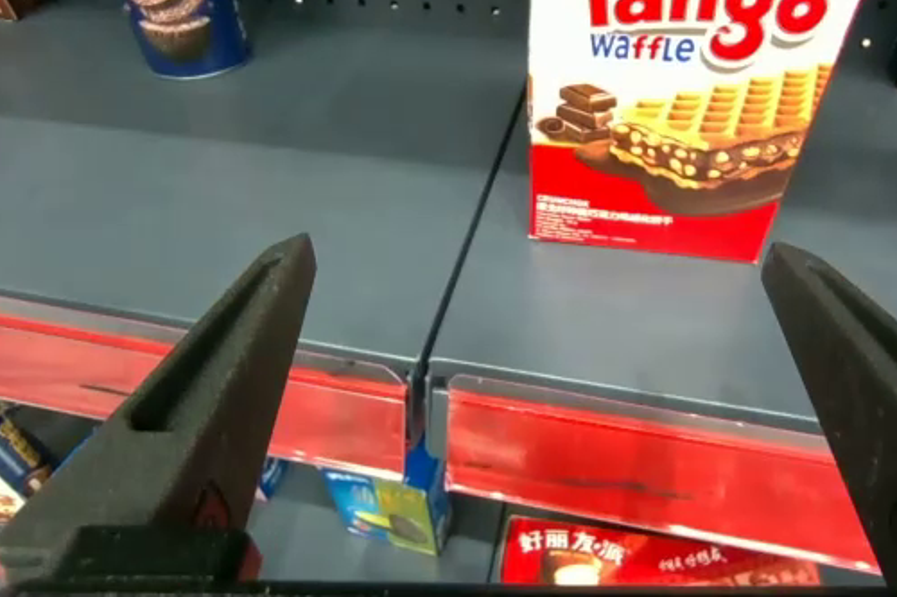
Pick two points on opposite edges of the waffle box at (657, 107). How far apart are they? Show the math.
Physical size ≈ 10.1 cm
Edges: (528, 107), (818, 107)
Size in the image = 818 - 528 = 290 px
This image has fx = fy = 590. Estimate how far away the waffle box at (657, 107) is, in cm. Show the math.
Distance = focal length · physical size / size in the image = 590 · 10.1 / 290 = 20.5 cm
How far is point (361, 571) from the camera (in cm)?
54.9
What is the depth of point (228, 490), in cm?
8.2
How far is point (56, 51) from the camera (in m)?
0.417
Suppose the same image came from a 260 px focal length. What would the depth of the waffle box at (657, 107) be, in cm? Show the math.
Distance = focal length · physical size / size in the image = 260 · 10.1 / 290 = 9.1 cm
